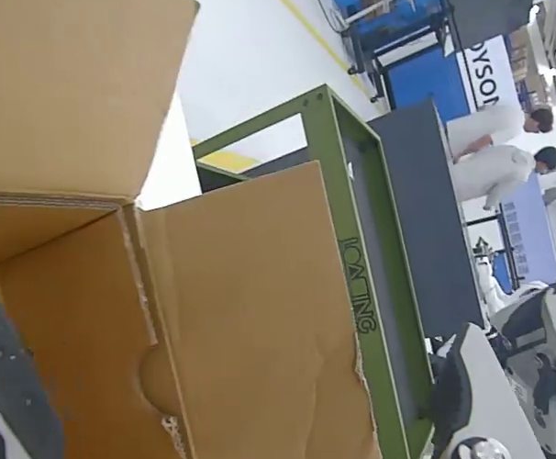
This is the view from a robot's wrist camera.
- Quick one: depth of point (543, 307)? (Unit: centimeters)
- roughly 25.8 centimeters
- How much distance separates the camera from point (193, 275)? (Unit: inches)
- roughly 11.4 inches
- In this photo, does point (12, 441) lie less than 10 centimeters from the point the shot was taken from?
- yes
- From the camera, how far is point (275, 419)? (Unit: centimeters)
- roughly 27.6 centimeters
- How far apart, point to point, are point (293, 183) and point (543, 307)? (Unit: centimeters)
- roughly 16.4 centimeters
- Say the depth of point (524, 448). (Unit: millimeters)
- roughly 84 millimeters
